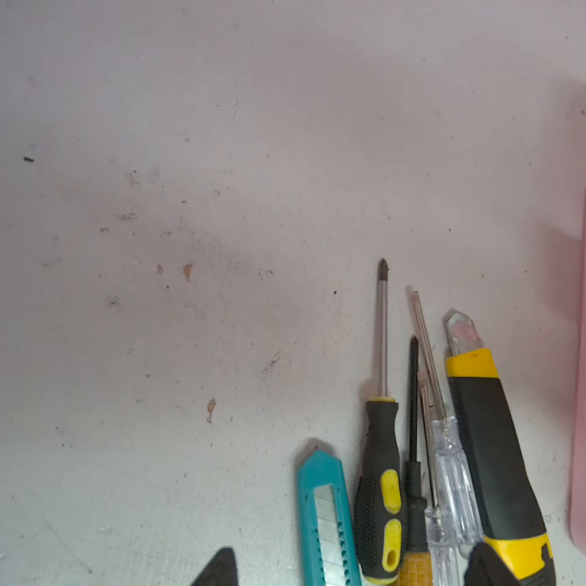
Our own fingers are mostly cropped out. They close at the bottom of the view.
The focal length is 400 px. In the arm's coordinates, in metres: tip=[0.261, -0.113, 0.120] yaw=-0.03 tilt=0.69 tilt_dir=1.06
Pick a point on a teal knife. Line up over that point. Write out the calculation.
Teal knife: at (329, 551)
Where the gripper would land: (266, 485)
Error right in the image ≈ 0.030 m
Error up in the image ≈ -0.030 m
Image right, in the arm's axes = (cos(yaw), sin(yaw)) = (cos(-0.03), sin(-0.03)) = (1.000, -0.030)
Image up, in the arm's axes = (-sin(yaw), cos(yaw)) = (0.030, 1.000)
Move = error right × image right + error up × image up = 0.030 × (1.000, -0.030) + (-0.030) × (0.030, 1.000) = (0.029, -0.031) m
Target = tip + move = (0.261, -0.113) + (0.029, -0.031) = (0.290, -0.144) m
Length of the move = √(0.029² + (-0.031)²) = 0.042 m
Lined up before the move (within 0.02 m)? 0.042 ≥ 0.02, so no
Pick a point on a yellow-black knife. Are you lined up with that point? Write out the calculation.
Yellow-black knife: at (494, 451)
Where the gripper would land: (266, 485)
Error right in the image ≈ 0.127 m
Error up in the image ≈ 0.012 m
Image right, in the arm's axes = (cos(yaw), sin(yaw)) = (cos(-0.03), sin(-0.03)) = (1.000, -0.030)
Image up, in the arm's axes = (-sin(yaw), cos(yaw)) = (0.030, 1.000)
Move = error right × image right + error up × image up = 0.127 × (1.000, -0.030) + 0.012 × (0.030, 1.000) = (0.127, 0.008) m
Target = tip + move = (0.261, -0.113) + (0.127, 0.008) = (0.388, -0.105) m
Length of the move = √(0.127² + 0.008²) = 0.127 m
Lined up (within 0.02 m)? 0.127 ≥ 0.02, so no
